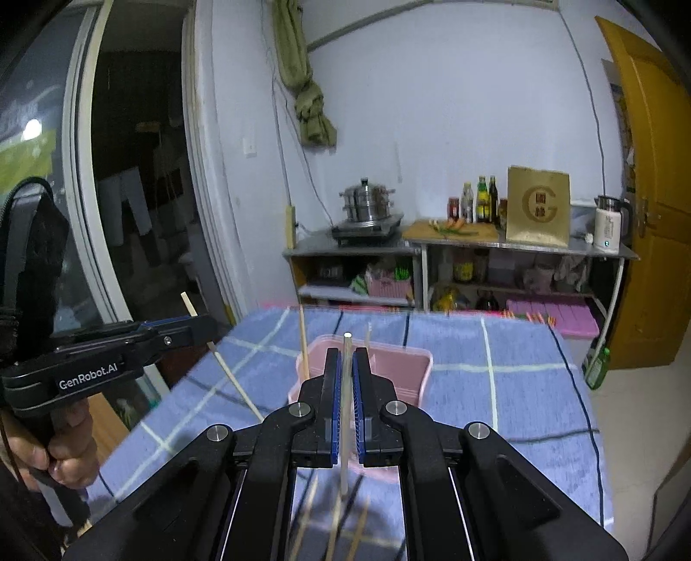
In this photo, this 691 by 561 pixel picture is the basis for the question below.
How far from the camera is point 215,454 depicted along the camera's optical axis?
0.06 metres

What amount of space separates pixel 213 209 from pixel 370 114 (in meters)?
1.07

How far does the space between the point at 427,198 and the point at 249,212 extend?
991 mm

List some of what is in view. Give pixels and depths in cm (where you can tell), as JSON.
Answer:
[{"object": "grey chopstick", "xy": [346, 414]}, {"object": "box", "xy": [402, 367], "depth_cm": 29.6}]

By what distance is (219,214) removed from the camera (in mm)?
1115

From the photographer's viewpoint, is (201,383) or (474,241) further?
(474,241)

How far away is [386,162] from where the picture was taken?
4.778 ft

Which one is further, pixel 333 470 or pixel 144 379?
pixel 144 379

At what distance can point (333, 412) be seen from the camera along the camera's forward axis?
0.257ft

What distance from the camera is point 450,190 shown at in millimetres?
1359

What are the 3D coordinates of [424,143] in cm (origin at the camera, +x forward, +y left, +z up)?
(130.6, -46.2, 83.7)

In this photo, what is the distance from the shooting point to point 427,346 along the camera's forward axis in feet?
1.60

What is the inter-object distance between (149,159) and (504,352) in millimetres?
3343

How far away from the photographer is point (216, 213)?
1.11 m

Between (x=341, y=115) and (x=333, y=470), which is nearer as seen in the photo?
(x=333, y=470)

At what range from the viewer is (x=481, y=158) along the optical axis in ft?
3.92

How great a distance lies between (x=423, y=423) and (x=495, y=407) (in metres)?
0.35

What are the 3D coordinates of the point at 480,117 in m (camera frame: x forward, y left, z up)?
(1.090, -0.751, 0.950)
